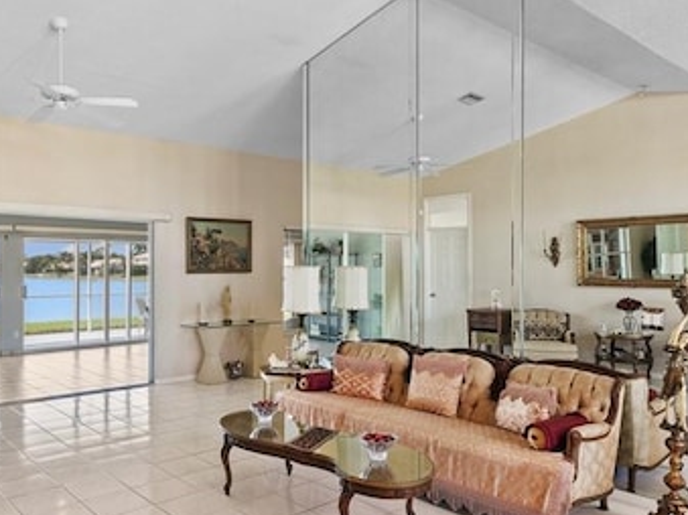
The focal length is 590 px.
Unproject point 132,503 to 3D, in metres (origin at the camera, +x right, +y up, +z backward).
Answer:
(-1.40, -1.63, -3.74)

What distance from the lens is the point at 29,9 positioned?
182 inches

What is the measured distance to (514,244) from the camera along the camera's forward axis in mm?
4944

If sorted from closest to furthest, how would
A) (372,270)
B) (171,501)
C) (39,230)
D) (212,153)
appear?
(171,501), (372,270), (212,153), (39,230)

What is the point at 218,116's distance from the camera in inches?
285

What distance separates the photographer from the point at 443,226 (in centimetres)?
548

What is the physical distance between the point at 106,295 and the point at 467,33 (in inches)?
335

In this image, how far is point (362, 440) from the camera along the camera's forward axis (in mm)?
3769

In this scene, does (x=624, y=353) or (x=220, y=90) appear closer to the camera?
(x=624, y=353)

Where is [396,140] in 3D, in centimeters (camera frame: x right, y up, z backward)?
(49, 115, -595)

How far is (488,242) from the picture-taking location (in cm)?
516

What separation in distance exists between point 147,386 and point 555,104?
5702 millimetres

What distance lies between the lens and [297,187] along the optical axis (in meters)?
8.97

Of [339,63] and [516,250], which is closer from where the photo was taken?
[516,250]

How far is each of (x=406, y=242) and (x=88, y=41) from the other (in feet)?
11.5

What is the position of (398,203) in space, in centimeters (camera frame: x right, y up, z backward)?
(51, 52, -584)

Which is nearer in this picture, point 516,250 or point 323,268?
point 516,250

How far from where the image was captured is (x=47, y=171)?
6.48m

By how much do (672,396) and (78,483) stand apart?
12.8 feet

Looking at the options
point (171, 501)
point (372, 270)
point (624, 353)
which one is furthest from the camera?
point (372, 270)

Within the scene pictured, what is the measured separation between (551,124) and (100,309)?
9.19 metres

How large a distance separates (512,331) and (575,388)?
92 cm

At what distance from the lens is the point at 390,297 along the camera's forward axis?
5870 mm
